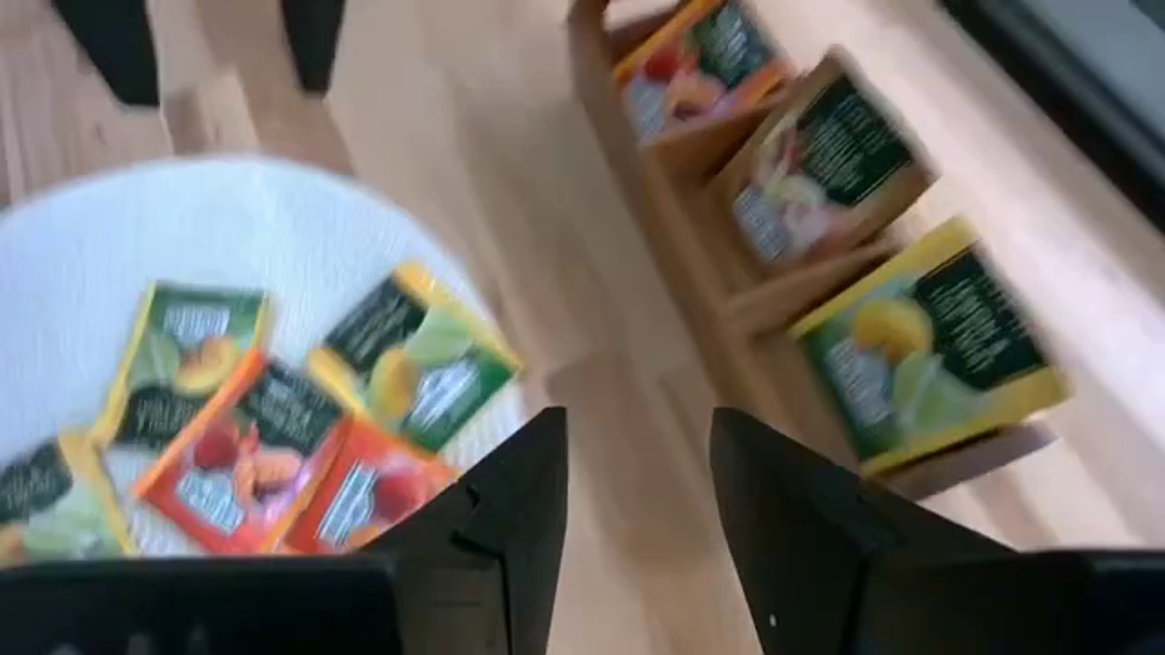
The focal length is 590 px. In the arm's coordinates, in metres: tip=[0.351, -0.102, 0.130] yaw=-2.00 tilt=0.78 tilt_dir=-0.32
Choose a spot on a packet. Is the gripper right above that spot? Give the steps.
Packet: pixel (410, 362)
Spot straight below the gripper: (660, 514)
Error right in the image: about -0.106 m
Error up in the image: about 0.064 m
Image right, in the arm's axes = (cos(yaw), sin(yaw)) = (cos(-2.00), sin(-2.00)) = (-0.416, -0.909)
Image up, in the arm's axes = (-sin(yaw), cos(yaw)) = (0.909, -0.416)
Move = error right * image right + error up * image up = -0.106 * (-0.416, -0.909) + 0.064 * (0.909, -0.416) = (0.102, 0.070) m
New position = tip + move = (0.351, -0.102) + (0.102, 0.070) = (0.453, -0.032) m
Distance to move = sqrt(0.102^2 + 0.070^2) = 0.124 m
Lined up (within 0.02 m)? 0.124 >= 0.02, so no
